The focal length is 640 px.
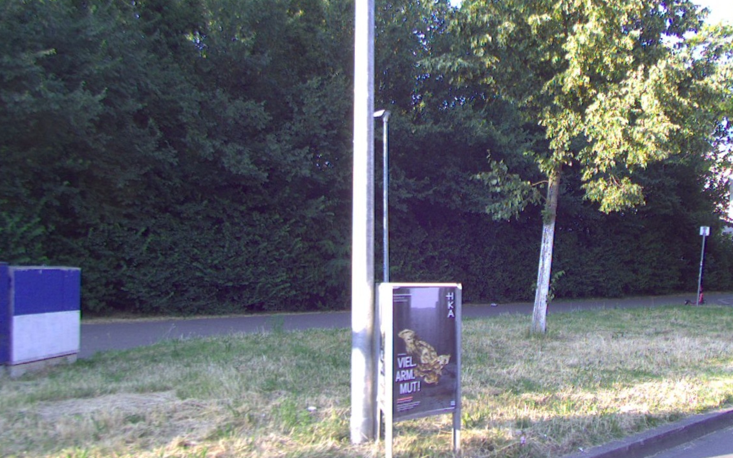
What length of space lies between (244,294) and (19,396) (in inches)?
442

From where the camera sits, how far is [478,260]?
73.1ft

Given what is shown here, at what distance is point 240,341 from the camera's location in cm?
994

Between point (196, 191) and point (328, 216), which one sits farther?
point (328, 216)

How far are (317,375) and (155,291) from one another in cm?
1013

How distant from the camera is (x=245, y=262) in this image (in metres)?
17.3

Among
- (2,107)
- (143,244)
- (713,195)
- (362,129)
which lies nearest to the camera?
(362,129)

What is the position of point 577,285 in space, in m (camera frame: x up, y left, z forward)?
(-2.26, -8.79, 26.02)

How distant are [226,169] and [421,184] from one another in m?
7.45

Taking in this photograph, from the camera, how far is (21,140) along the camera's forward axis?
46.6ft

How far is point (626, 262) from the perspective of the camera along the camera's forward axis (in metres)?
28.2

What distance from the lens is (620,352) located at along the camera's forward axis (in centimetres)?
960

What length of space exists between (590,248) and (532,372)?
792 inches

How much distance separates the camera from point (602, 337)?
11305mm

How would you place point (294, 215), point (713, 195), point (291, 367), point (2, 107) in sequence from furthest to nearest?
point (713, 195), point (294, 215), point (2, 107), point (291, 367)

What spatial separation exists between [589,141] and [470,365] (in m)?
5.32

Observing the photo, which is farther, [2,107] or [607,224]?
[607,224]

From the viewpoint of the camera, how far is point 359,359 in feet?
16.0

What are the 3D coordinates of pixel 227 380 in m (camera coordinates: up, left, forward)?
(-1.53, 1.44, 6.74)

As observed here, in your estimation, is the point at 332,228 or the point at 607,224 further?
the point at 607,224

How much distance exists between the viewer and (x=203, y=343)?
9.76 metres

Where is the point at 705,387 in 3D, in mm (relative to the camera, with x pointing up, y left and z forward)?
(-1734, -3869, 6966)

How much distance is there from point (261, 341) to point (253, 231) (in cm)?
788
